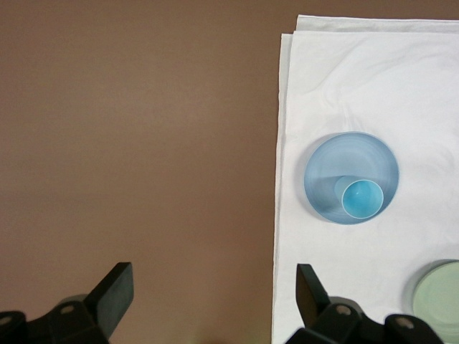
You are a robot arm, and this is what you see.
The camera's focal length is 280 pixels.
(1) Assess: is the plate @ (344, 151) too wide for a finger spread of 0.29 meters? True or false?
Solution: False.
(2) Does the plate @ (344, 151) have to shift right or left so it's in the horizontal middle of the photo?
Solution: left
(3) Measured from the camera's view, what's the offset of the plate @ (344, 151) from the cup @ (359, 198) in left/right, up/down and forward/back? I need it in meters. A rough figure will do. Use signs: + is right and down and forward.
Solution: [-0.02, -0.10, 0.03]
